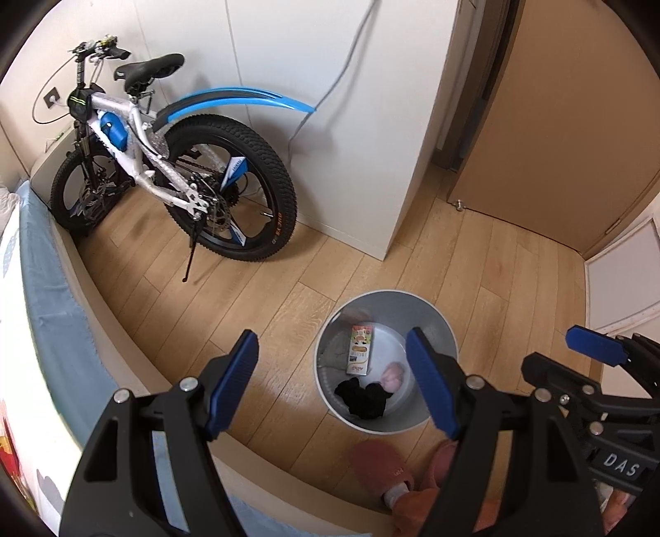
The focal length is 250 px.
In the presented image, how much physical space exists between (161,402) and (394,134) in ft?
1.441

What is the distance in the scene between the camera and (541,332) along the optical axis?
23.83 inches

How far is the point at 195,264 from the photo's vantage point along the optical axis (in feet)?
2.360

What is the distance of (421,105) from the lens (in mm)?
301

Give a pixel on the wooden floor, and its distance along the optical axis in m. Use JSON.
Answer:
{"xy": [264, 297], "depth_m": 0.674}

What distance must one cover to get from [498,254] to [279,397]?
80.7 cm

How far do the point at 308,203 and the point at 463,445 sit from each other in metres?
0.669

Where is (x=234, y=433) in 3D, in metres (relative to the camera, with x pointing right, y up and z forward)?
(-0.243, -0.415, 0.503)

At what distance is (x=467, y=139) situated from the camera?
2.512 feet

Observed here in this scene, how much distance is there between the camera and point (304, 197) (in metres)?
0.661

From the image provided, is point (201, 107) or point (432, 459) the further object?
point (432, 459)

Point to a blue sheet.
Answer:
(48,297)

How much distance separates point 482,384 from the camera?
0.230 feet

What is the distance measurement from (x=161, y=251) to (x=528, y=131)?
120.8 cm

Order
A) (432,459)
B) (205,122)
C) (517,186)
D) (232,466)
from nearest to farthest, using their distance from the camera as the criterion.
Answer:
(232,466) → (205,122) → (432,459) → (517,186)

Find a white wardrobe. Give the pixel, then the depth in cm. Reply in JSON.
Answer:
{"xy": [371, 124], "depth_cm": 37.5}

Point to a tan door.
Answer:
(577, 124)

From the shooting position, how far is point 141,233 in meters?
0.780

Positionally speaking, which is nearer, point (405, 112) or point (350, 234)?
point (405, 112)

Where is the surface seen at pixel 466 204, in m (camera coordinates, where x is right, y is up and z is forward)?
(0.481, 0.228, 0.793)

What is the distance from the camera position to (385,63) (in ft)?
0.876
